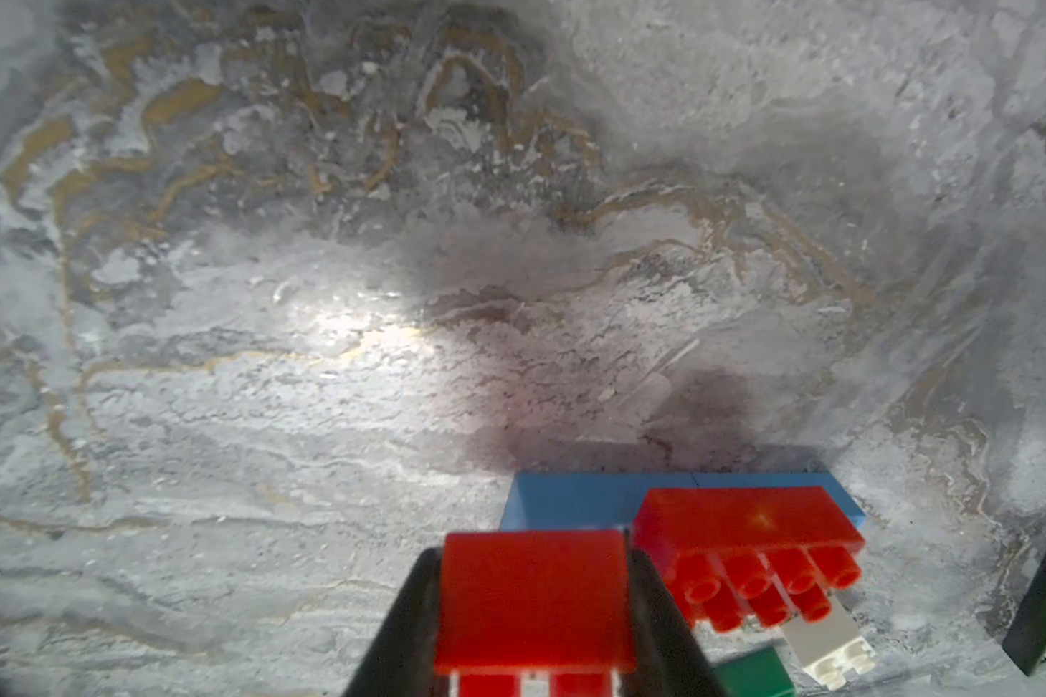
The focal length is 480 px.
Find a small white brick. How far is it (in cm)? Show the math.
Position in the image: (828, 645)
Edges: (798, 663), (858, 629)
Apparent size = √((858 - 798)² + (663 - 629)²) = 69 px
True size ≈ 3.2 cm
Distance from the camera = focal length · true size / apparent size = 480 · 3.2 / 69 = 22.3 cm
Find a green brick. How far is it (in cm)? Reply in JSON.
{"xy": [756, 680], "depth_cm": 24.6}
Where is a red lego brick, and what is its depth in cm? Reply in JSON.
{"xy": [746, 549], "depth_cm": 13.6}
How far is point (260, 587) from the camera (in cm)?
15.1
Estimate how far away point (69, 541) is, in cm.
12.7
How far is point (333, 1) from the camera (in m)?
0.08
